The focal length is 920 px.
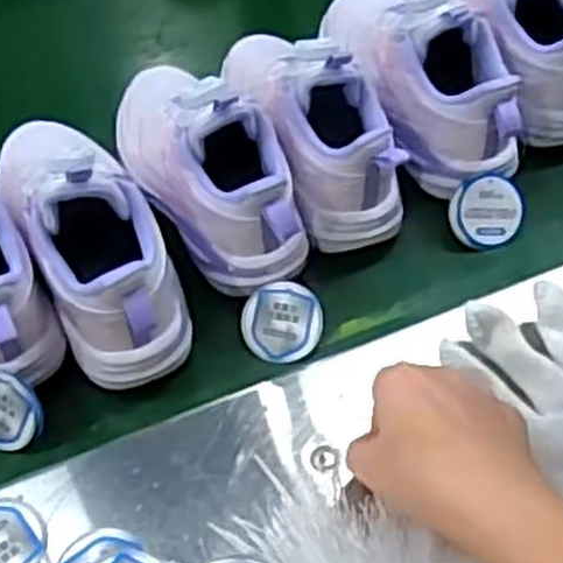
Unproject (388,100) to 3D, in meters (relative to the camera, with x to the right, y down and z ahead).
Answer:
(0.074, -0.125, 0.632)

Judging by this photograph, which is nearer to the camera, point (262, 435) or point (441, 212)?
point (262, 435)

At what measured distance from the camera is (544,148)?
0.670 metres

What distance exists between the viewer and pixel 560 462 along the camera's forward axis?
0.478 meters

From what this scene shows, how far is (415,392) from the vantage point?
1.404 feet

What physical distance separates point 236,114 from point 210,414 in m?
0.175

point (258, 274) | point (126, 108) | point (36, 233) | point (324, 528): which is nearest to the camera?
point (324, 528)

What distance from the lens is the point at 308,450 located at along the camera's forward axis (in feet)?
1.623

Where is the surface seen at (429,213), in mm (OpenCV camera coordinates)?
(100, -46, 624)

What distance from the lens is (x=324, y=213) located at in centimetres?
58.2

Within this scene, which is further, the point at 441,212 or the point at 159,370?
the point at 441,212

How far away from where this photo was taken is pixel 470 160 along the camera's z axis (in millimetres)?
607

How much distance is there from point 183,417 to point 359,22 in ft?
1.107

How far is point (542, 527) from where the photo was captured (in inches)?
14.38

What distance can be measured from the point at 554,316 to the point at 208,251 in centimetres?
21.1

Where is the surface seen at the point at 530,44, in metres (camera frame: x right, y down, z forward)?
(0.168, -0.160, 0.620)

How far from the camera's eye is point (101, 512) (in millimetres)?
480

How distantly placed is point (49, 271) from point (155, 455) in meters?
0.119

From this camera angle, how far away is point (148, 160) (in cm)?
60.7

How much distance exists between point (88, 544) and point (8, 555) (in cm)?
3.9

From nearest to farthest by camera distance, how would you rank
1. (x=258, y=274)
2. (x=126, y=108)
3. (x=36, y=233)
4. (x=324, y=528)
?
1. (x=324, y=528)
2. (x=36, y=233)
3. (x=258, y=274)
4. (x=126, y=108)

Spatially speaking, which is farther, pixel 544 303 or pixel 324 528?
pixel 544 303

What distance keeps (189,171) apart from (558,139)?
0.276m
